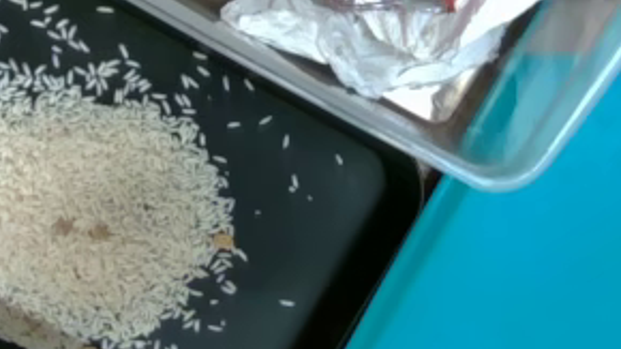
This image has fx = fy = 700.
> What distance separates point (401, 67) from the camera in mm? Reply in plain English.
The photo places point (401, 67) at a depth of 278 millimetres.
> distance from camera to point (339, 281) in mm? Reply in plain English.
From the lens, point (339, 281) is about 329 millimetres away.
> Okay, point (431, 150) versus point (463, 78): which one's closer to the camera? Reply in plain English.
Comparing point (431, 150) and point (463, 78), the smaller distance from the camera belongs to point (431, 150).
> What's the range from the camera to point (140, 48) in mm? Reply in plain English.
The range from the camera to point (140, 48) is 312 millimetres.
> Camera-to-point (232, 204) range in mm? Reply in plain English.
Along the camera's viewing axis, point (232, 204) is 323 millimetres out.
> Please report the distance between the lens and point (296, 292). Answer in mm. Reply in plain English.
Point (296, 292) is at a depth of 331 millimetres.
